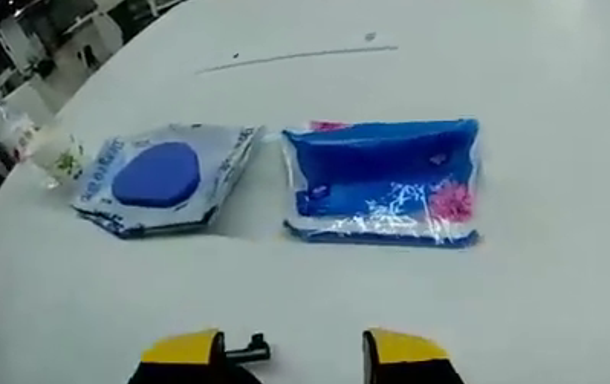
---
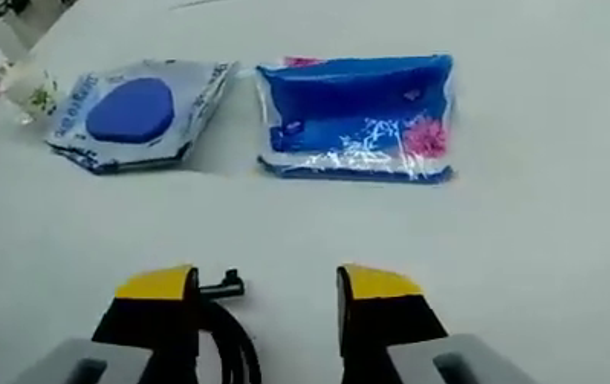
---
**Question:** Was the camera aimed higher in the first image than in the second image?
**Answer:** yes

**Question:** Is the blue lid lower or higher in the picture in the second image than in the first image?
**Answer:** higher

